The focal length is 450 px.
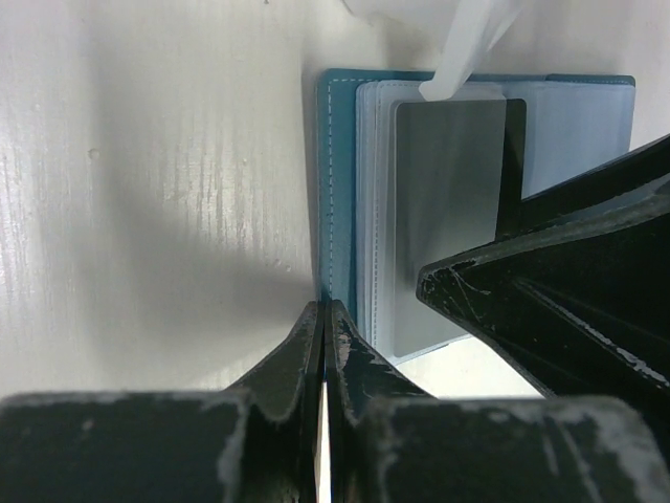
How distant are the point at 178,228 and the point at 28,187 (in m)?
0.04

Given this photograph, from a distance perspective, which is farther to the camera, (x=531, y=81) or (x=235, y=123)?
(x=531, y=81)

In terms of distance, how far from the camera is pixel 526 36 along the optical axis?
17.0 centimetres

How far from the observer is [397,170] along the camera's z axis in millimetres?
142

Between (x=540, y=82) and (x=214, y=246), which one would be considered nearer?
(x=214, y=246)

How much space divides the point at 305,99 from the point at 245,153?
24 mm

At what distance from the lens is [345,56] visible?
0.14 meters

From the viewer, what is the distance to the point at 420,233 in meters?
0.15

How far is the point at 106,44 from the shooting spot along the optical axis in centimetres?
10.4

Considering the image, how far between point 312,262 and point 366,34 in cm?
7.2

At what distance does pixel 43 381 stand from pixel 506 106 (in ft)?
0.54

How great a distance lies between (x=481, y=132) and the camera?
152 millimetres

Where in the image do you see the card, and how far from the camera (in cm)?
[450,232], 15.7 cm

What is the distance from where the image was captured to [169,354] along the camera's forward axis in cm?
13.0

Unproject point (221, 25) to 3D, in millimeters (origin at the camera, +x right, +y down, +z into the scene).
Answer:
(-29, -58, 116)

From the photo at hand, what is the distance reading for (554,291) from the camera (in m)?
0.11

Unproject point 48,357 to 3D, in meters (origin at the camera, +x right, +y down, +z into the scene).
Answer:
(-0.074, 0.027, 0.114)

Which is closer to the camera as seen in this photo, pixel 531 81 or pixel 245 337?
pixel 245 337
